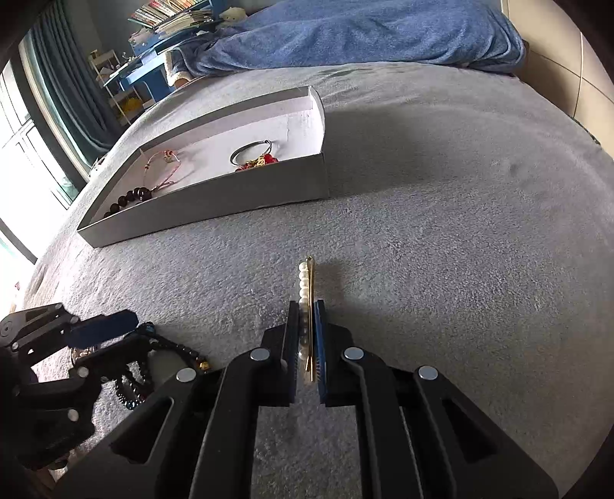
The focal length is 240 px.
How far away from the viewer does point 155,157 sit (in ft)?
1.005

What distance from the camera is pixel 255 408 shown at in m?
0.058

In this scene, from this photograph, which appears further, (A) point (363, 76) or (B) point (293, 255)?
(A) point (363, 76)

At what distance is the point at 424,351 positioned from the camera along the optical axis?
9.4 cm

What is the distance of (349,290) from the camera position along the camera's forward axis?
0.122 meters

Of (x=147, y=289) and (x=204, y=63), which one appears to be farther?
(x=204, y=63)

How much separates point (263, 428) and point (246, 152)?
0.793 ft

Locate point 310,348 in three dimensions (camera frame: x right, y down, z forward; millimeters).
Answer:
(3, 45, 104)

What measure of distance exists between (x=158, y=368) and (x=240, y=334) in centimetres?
6.2

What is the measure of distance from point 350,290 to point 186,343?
0.100 meters

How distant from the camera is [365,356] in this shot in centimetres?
7.6

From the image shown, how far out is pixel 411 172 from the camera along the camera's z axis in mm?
167

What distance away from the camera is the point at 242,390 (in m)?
0.060

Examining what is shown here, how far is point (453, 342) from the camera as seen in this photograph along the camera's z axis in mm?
92

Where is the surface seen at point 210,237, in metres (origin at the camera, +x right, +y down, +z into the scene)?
(-0.071, -0.011, 0.168)

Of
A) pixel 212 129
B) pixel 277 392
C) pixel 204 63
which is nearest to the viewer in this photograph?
pixel 277 392

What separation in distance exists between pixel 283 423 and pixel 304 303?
2.44 inches
